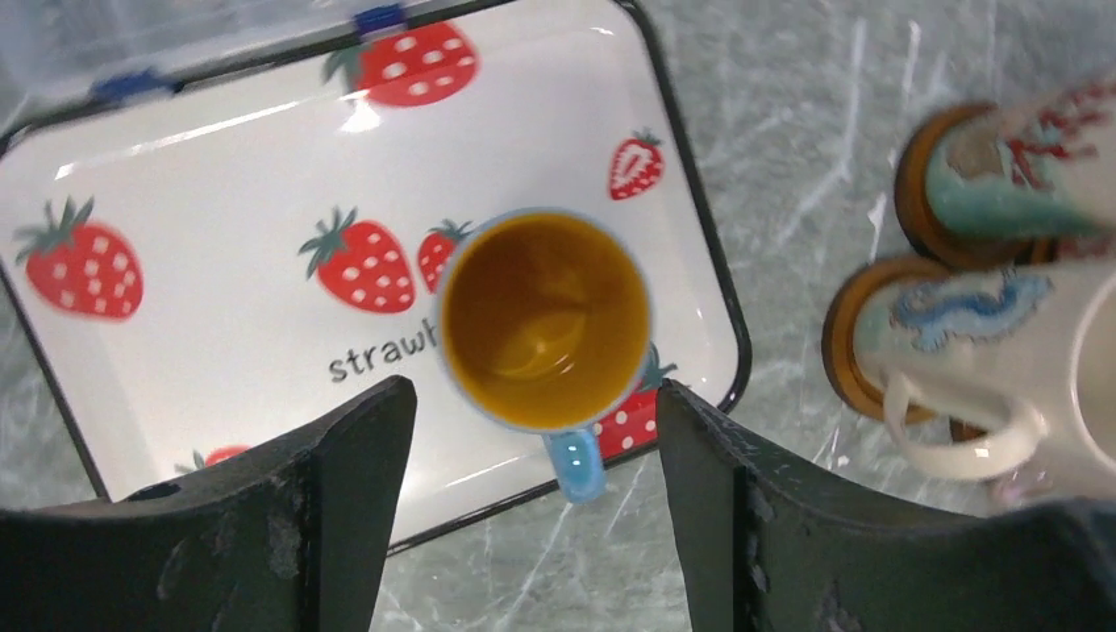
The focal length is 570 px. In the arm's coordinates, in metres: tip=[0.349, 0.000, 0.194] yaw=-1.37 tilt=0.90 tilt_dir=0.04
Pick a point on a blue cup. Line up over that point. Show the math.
Blue cup: at (544, 324)
Spot straight below the gripper: (489, 350)
Offset right in the image ~ 0.030 m
Offset up in the image ~ 0.013 m
Image right, in the arm's axes = (cos(yaw), sin(yaw)) = (cos(-1.37), sin(-1.37)) = (0.199, -0.980)
Image up, in the arm's axes = (-sin(yaw), cos(yaw)) = (0.980, 0.199)
Move = offset right * image right + offset up * image up = 0.030 * (0.199, -0.980) + 0.013 * (0.980, 0.199) = (0.019, -0.027) m
New position = tip + move = (0.349, 0.000) + (0.019, -0.027) = (0.368, -0.027) m
Distance to move = sqrt(0.019**2 + (-0.027)**2) = 0.033 m
Lined up already (within 0.02 m)? 0.033 >= 0.02, so no
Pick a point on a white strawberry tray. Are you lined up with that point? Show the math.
White strawberry tray: at (199, 356)
Spot straight below the gripper: (489, 350)
Offset right in the image ~ -0.152 m
Offset up in the image ~ -0.005 m
Image right, in the arm's axes = (cos(yaw), sin(yaw)) = (cos(-1.37), sin(-1.37)) = (0.199, -0.980)
Image up, in the arm's axes = (-sin(yaw), cos(yaw)) = (0.980, 0.199)
Move = offset right * image right + offset up * image up = -0.152 * (0.199, -0.980) + (-0.005) * (0.980, 0.199) = (-0.035, 0.148) m
New position = tip + move = (0.349, 0.000) + (-0.035, 0.148) = (0.314, 0.148) m
Distance to move = sqrt((-0.035)**2 + 0.148**2) = 0.152 m
Lined up (within 0.02 m)? 0.152 >= 0.02, so no
